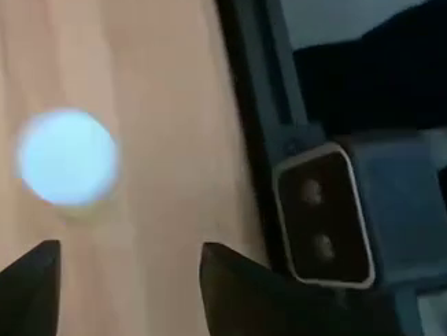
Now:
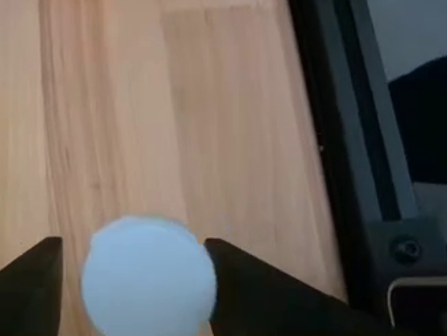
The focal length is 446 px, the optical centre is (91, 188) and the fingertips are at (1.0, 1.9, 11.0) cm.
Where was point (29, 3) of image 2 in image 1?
out of view
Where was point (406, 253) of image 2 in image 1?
[293, 151]
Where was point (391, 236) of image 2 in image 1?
[284, 140]
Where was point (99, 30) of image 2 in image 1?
out of view
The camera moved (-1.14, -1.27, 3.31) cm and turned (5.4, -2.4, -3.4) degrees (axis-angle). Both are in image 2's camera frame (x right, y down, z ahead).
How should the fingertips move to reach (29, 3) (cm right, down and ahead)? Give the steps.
In image 1: out of view, so can't triangulate
Estimated depth: about 17.4 cm
Right of the camera = (x - centre x) * depth / focal length = (29 - 91) * 17.4 / 446 = -2.4 cm
Down from the camera = (y - centre y) * depth / focal length = (3 - 188) * 17.4 / 446 = -7.2 cm
Offset = (right, down, depth) - fingertips = (-2.4, -7.2, 17.4) - (1.0, 1.9, 11.0) = (-3.4, -9.1, 6.4) cm
Between the fingers? no
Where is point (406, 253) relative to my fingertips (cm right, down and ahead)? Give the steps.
In image 1: (293, 151)
Lens distortion: small
Without the rotation = (293, 151) rotated by (-5.4, 2.4, 3.4) degrees = (316, 206)
Parallax in x = 316 - 406 = -90 px
Pixels from centre = 316 - 91 = 225 px
Depth = (focal length * move right - pixels from centre * move ahead) / parallax = (446 * (-1.14) - 225 * 3.31) / (-90) = (-508.44 - 744.75) / (-90) = -1253.19 / (-90) = 13.9 cm
Right of the camera: about 10.0 cm
Down from the camera: about 2.0 cm
Offset = (right, down, depth) - fingertips = (10.0, 2.0, 13.9) - (1.0, 1.9, 11.0) = (9.0, 0.1, 2.9) cm
Between the fingers? no
